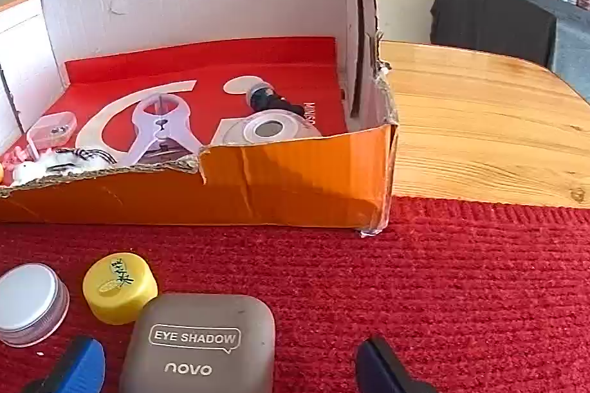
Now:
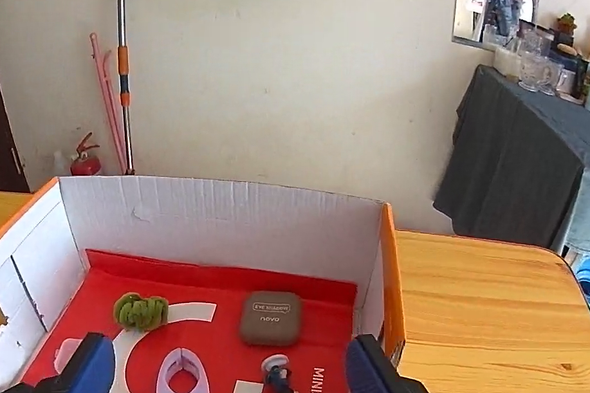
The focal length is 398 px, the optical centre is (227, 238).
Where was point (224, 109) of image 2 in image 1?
hidden
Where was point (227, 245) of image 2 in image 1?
[202, 19]
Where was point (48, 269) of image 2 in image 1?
[27, 70]
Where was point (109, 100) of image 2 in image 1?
hidden
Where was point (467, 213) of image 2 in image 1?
hidden
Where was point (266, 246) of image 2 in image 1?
[239, 12]
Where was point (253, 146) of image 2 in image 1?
hidden
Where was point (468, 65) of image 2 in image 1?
out of view
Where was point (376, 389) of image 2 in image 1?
on the gripper
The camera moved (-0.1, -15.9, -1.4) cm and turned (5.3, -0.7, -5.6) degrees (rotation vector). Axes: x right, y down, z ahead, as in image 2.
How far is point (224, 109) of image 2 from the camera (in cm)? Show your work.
Match in image 1: hidden, so can't triangulate
Depth by eye ≈ 126.0 cm
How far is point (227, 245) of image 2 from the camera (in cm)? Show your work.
Match in image 1: (202, 19)
Lens distortion: too large to triangulate
Depth by eye ≈ 32.0 cm
